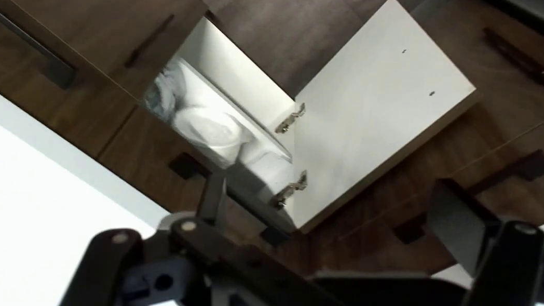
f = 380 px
Who's farther from the camera here, pixel (x=29, y=187) or pixel (x=397, y=195)? Reply in plain English. -> Of pixel (x=29, y=187) and pixel (x=397, y=195), the camera is farther from pixel (x=397, y=195).
Does pixel (x=262, y=61) appear deeper in the image than pixel (x=393, y=61)? -> Yes.
pixel (x=76, y=83) vs pixel (x=471, y=4), which is further away
Reply in plain English. -> Given pixel (x=76, y=83) and pixel (x=471, y=4), the farther one from the lens is pixel (x=471, y=4).
What distance is pixel (x=511, y=120) from the camera at? Reply in plain English. -> Pixel (x=511, y=120) lies at roughly 24.1 in from the camera.
Pixel (x=511, y=120) to pixel (x=397, y=195), how far? Reply in plain English. -> Straight-line distance, pixel (x=511, y=120) to pixel (x=397, y=195): 8.2 in.
